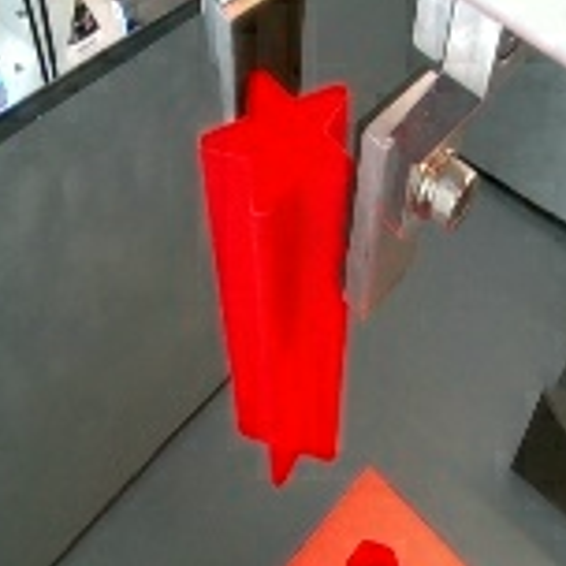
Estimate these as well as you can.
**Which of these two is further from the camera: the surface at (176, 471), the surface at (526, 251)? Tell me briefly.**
Probably the surface at (526, 251).

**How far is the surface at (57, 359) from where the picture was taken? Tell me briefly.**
Roughly 42 centimetres.

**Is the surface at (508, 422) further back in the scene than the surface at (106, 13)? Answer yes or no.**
No.

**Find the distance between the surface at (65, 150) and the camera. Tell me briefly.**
Depth: 43 centimetres.

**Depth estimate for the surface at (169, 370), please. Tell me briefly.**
47 centimetres from the camera.

